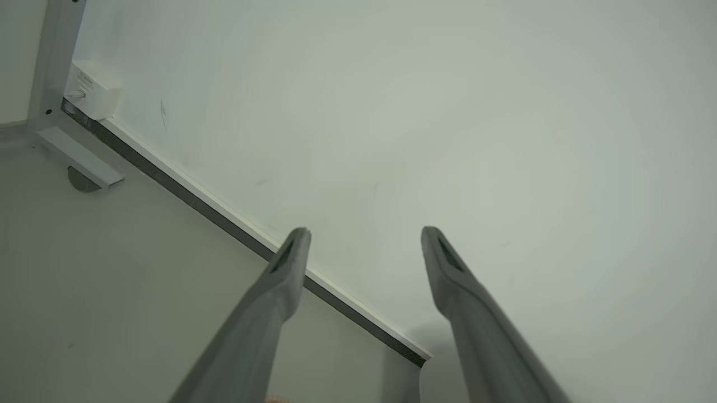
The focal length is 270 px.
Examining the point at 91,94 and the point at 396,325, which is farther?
the point at 396,325

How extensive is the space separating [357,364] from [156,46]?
874 millimetres

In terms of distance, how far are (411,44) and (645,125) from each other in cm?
48.1

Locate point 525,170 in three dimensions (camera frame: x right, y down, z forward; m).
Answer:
(0.351, -0.092, 0.571)

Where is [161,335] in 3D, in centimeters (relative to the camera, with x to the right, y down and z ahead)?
(-35.3, 21.7, 47.2)

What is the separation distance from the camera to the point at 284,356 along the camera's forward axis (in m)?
0.60

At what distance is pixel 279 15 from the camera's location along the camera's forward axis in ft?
1.60

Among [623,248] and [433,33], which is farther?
[623,248]

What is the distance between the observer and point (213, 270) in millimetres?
629

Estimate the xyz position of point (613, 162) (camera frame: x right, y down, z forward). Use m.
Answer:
(0.522, -0.106, 0.540)

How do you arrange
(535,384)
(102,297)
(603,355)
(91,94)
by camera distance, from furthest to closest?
(603,355)
(91,94)
(102,297)
(535,384)

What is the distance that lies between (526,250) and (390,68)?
20.68 inches

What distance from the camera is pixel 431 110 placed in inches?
21.16

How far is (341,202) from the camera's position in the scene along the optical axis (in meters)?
0.65

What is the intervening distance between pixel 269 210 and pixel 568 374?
1.05 meters

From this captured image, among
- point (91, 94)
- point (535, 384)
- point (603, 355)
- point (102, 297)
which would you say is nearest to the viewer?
point (535, 384)

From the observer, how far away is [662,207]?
564 mm

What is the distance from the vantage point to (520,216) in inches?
24.33

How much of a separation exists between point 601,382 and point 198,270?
125.5 centimetres

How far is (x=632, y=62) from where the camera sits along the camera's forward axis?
458 millimetres

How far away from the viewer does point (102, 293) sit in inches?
17.76

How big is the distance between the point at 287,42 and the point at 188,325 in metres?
0.57

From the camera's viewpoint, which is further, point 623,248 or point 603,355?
point 603,355
